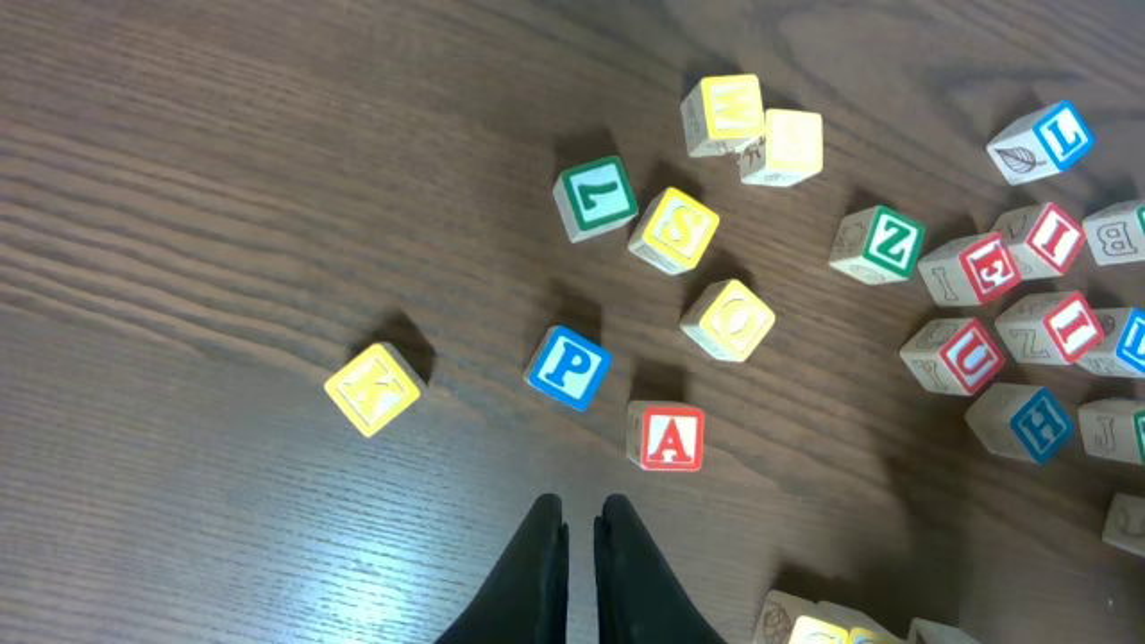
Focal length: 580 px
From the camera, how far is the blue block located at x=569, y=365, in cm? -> 26.5 centimetres.
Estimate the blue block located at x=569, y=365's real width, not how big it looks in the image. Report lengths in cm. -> 3.2 centimetres.
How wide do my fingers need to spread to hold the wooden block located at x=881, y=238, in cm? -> 4.1 centimetres.
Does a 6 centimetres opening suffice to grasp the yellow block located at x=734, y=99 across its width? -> Yes.
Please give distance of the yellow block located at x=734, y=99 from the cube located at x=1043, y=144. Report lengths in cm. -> 17.9 centimetres.
